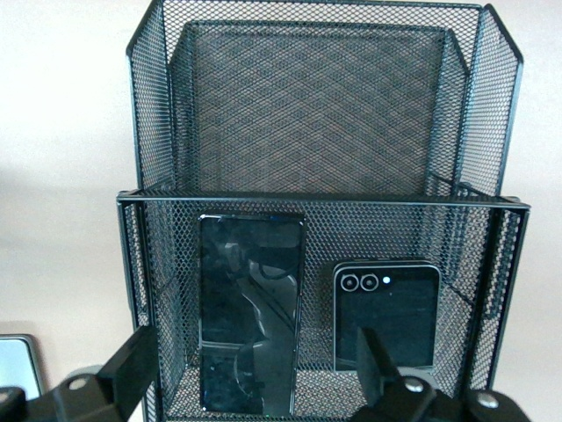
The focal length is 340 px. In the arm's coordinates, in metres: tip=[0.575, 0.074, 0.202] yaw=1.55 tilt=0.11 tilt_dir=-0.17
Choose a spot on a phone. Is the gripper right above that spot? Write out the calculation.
Phone: at (252, 254)
Where the gripper would land: (267, 276)
Error right in the image ≈ -0.010 m
Error up in the image ≈ 0.016 m
Image right, in the arm's axes = (cos(yaw), sin(yaw)) = (cos(1.55), sin(1.55)) = (0.021, 1.000)
Image up, in the arm's axes = (-sin(yaw), cos(yaw)) = (-1.000, 0.021)
Move = error right × image right + error up × image up = -0.010 × (0.021, 1.000) + 0.016 × (-1.000, 0.021) = (-0.016, -0.010) m
Target = tip + move = (0.575, 0.074) + (-0.016, -0.010) = (0.559, 0.064) m
Length of the move = √((-0.016)² + (-0.010)²) = 0.019 m
Lined up (within 0.02 m)? 0.019 < 0.02, so yes
